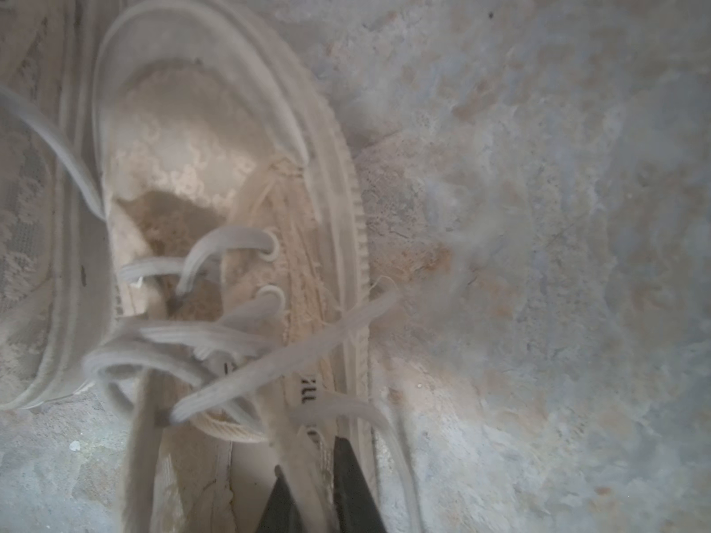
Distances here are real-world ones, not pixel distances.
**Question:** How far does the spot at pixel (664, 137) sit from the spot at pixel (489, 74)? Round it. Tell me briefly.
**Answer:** Approximately 0.07m.

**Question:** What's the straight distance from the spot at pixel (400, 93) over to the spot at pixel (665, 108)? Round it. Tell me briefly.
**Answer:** The distance is about 0.10m.

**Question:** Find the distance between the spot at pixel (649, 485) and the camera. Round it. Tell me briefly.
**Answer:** The camera is 0.14m from the spot at pixel (649, 485).

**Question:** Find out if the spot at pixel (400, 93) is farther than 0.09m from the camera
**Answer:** yep

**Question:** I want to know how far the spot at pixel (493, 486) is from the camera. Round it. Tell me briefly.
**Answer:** It's about 0.15m away.

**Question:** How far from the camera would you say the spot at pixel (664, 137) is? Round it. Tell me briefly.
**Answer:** Roughly 0.14m.

